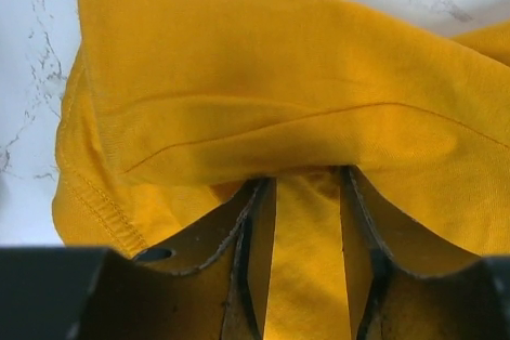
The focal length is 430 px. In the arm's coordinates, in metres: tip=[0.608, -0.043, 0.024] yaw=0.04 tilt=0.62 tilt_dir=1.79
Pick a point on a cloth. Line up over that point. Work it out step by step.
Cloth: at (504, 133)
Going straight down, the gripper lands at: (306, 169)
Offset right in the image ~ 0.063 m
Offset up in the image ~ 0.018 m
Image right, in the arm's axes = (cos(yaw), sin(yaw)) = (cos(0.04), sin(0.04)) = (0.999, 0.040)
Image up, in the arm's axes = (-sin(yaw), cos(yaw)) = (-0.040, 0.999)
Move = offset right * image right + offset up * image up = 0.063 * (0.999, 0.040) + 0.018 * (-0.040, 0.999) = (0.062, 0.021) m
Target = tip + move = (0.608, -0.043) + (0.062, 0.021) = (0.670, -0.022) m
Length of the move = sqrt(0.062**2 + 0.021**2) = 0.065 m
Already lined up (within 0.02 m)? 0.065 >= 0.02, so no
